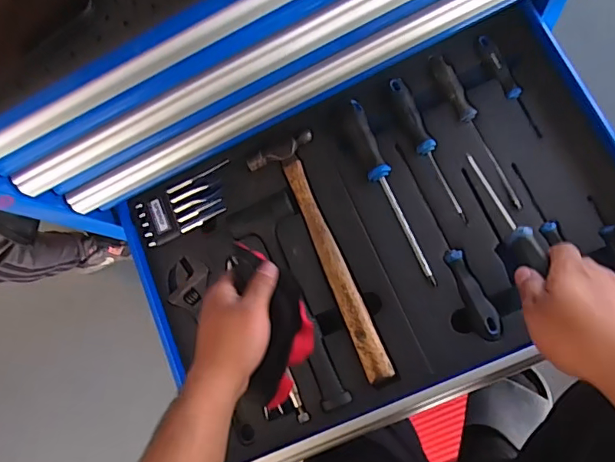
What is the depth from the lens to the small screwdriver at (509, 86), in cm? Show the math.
Opposite edges: (479, 36), (540, 138)
Actual size parallel to the image plane ≈ 14.7 cm
Size in pixels = √((540 - 479)² + (138 - 36)²) = 119 px
Focal length ≈ 480 px
Distance = focal length × actual size / size in pixels = 480 × 14.7 / 119 = 59.3 cm
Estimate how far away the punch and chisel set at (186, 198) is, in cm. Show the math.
Opposite edges: (131, 209), (228, 163)
Actual size parallel to the image plane ≈ 14.9 cm
Size in pixels = √((228 - 131)² + (209 - 163)²) = 107 px
Distance = focal length × actual size / size in pixels = 480 × 14.9 / 107 = 66.8 cm
